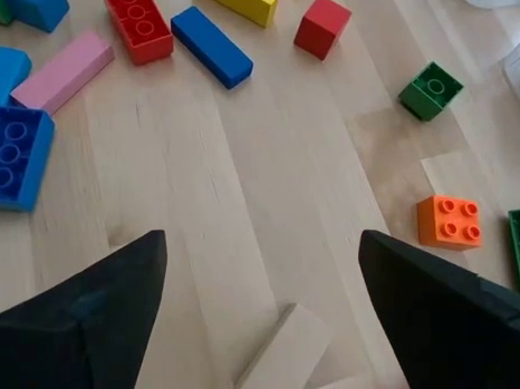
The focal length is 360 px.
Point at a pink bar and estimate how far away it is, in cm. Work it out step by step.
Position in the image: (64, 73)
Edge pixels: (27, 107), (103, 39)
Size in pixels = sqrt((103 - 27)^2 + (107 - 39)^2) = 102 px
True size: about 7.4 cm
Distance = focal length * true size / size in pixels = 360 * 7.4 / 102 = 26.1 cm
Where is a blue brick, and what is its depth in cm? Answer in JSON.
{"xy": [8, 155], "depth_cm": 22.9}
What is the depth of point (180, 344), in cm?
21.7
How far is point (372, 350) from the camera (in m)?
0.23
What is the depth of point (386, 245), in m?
0.09
